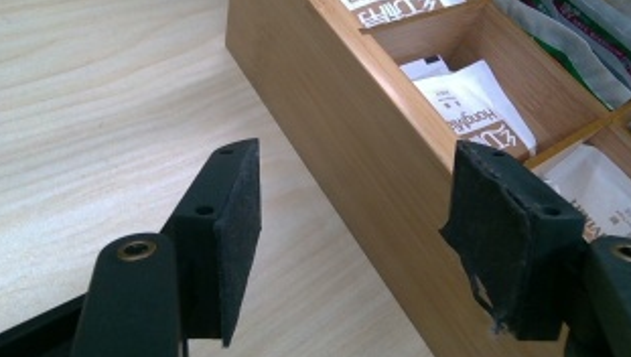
Taking depth into account, pixel (540, 345) and pixel (212, 282) are 9 centimetres apart.
Pixel (163, 76) lies at roughly 22 centimetres from the camera.
The scene depth at pixel (212, 282) is 7 centimetres.
A straight line from pixel (287, 291) to pixel (163, 76) would be 12 centimetres long.
Of pixel (165, 53) and pixel (287, 291), the camera is farther from pixel (165, 53).
When pixel (295, 317) and pixel (540, 345) are compared by camera distance, the farther is pixel (295, 317).
